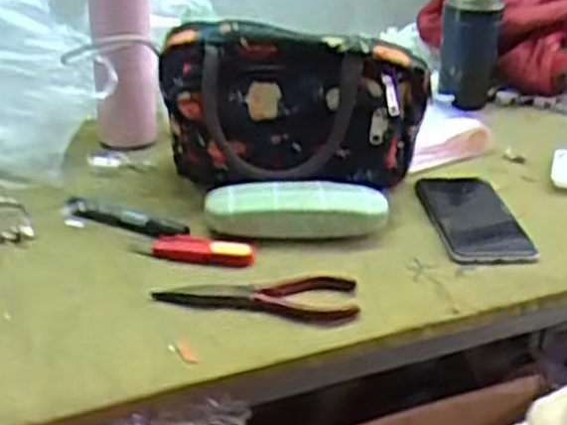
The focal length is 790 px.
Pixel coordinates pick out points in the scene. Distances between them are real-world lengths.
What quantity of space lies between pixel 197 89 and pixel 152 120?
241 millimetres

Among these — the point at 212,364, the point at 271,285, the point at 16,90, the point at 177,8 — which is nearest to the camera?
the point at 212,364

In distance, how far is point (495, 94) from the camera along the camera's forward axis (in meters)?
1.07

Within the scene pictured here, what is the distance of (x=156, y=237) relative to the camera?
68.7 cm

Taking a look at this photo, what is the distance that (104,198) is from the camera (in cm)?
76.1

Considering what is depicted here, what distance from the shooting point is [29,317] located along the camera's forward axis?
1.915 ft

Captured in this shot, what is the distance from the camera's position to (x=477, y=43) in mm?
1045

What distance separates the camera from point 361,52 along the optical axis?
72.7 centimetres

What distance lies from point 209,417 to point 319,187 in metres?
0.24

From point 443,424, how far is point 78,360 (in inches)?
20.53

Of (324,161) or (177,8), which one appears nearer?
(324,161)

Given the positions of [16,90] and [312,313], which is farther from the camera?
[16,90]

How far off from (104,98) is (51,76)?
61 millimetres

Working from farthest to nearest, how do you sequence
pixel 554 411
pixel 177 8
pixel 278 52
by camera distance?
pixel 177 8
pixel 278 52
pixel 554 411

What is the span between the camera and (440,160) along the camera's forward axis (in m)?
0.88

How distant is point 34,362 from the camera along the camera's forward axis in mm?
532

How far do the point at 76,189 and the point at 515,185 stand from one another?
1.486ft

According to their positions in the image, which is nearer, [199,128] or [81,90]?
[199,128]

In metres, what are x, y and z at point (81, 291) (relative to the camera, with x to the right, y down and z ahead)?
(-0.158, 0.062, 0.619)

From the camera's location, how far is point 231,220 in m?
0.69

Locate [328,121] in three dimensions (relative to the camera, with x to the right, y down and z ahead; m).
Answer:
(0.042, -0.085, 0.748)

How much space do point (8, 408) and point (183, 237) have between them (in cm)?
23.1

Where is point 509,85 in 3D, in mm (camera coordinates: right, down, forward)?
(307, -172, 1083)
